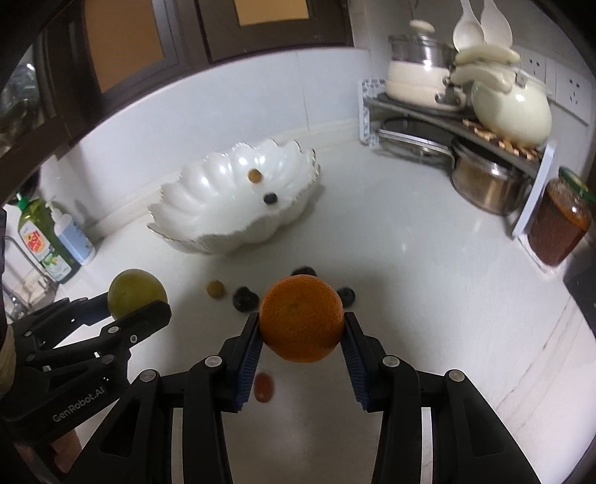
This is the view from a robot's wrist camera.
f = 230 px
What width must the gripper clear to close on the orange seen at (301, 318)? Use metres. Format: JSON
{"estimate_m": 0.040}

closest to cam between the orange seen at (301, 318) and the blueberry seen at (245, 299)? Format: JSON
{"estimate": "orange"}

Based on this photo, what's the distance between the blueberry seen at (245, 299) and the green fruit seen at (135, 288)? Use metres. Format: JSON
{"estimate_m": 0.128}

